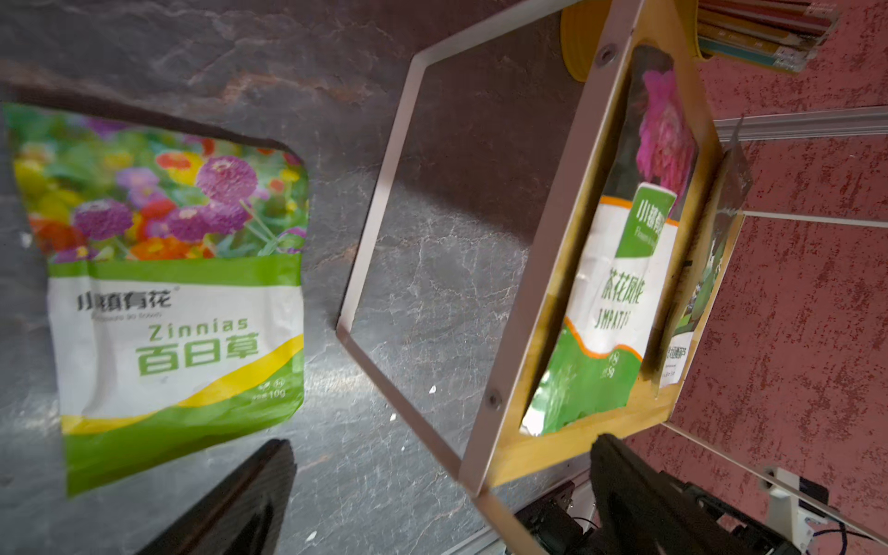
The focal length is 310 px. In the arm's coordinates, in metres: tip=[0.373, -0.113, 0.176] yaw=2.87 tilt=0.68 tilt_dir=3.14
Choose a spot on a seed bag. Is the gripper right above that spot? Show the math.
Seed bag: pixel (593, 366)
Going straight down, the gripper lands at: (299, 296)
Gap right in the picture ≈ 0.090 m
Gap up in the picture ≈ -0.007 m
Picture right, in the arm's axes = (cos(yaw), sin(yaw)) = (cos(2.87), sin(2.87)) = (-0.963, 0.268)
Picture up, in the arm's axes = (-sin(yaw), cos(yaw)) = (-0.268, -0.963)
Move = gap right × picture right + gap up × picture up = 0.090 × (-0.963, 0.268) + (-0.007) × (-0.268, -0.963) = (-0.085, 0.031) m
Goal = tip + move = (0.373, -0.113) + (-0.085, 0.031) = (0.288, -0.082) m
Distance to move = √((-0.085)² + 0.031²) = 0.090 m
Lined up (within 0.02 m)? 0.090 ≥ 0.02, so no
